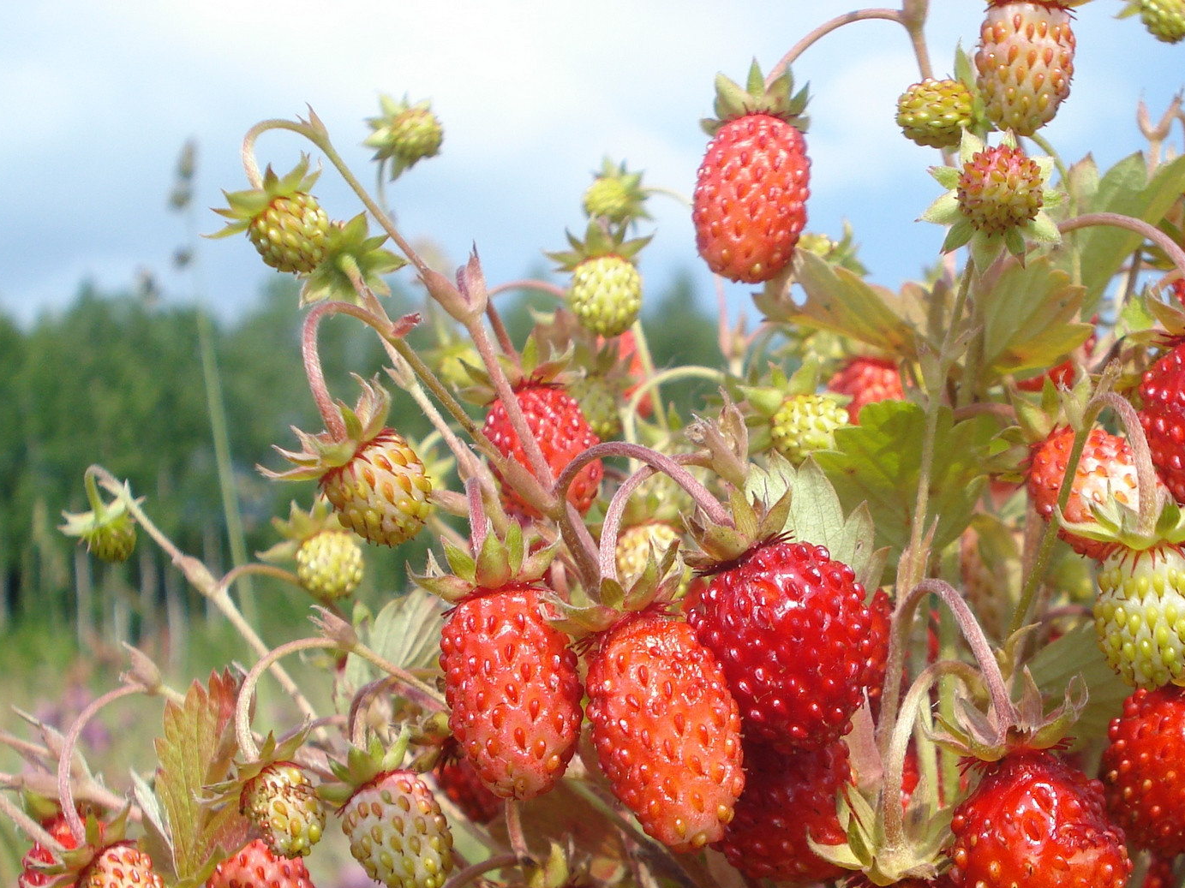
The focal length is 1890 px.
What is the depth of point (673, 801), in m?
0.139
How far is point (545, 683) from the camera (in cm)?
14.2
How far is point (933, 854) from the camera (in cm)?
15.0
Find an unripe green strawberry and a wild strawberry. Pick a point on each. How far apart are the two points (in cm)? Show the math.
Unripe green strawberry: at (1150, 612), depth ≈ 14.4 cm
Wild strawberry: at (666, 728), depth ≈ 13.8 cm
Gap in the image plane ≈ 3.7 cm
Depth gap = 14.4 − 13.8 = 0.6 cm
Straight-line distance = √(gap in the image plane² + depth gap²) = √(3.7² + 0.6²) = 3.7 cm
